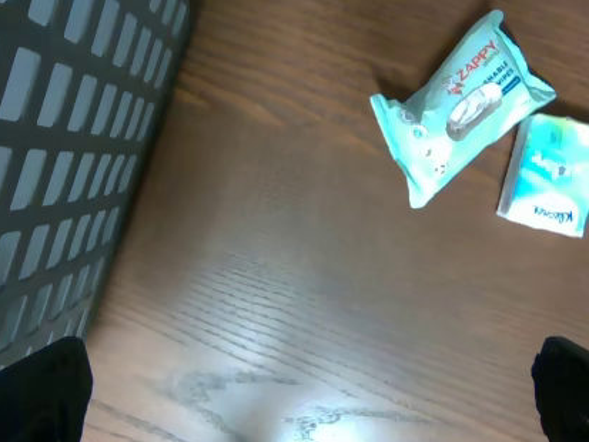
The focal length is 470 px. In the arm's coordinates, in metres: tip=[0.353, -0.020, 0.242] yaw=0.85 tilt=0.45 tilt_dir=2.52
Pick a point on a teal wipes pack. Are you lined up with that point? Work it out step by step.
Teal wipes pack: pixel (482, 93)
Spot straight below the gripper: (323, 243)
Gap right in the image ~ 0.102 m
Gap up in the image ~ 0.102 m
Image right, in the arm's axes = (cos(yaw), sin(yaw)) = (cos(0.85), sin(0.85)) = (0.660, 0.751)
Image up, in the arm's axes = (-sin(yaw), cos(yaw)) = (-0.751, 0.660)
Move = gap right * image right + gap up * image up = 0.102 * (0.660, 0.751) + 0.102 * (-0.751, 0.660) = (-0.009, 0.144) m
Goal = tip + move = (0.353, -0.020) + (-0.009, 0.144) = (0.344, 0.124) m
Distance to move = sqrt((-0.009)**2 + 0.144**2) = 0.144 m
Lined up (within 0.02 m)? 0.144 >= 0.02, so no
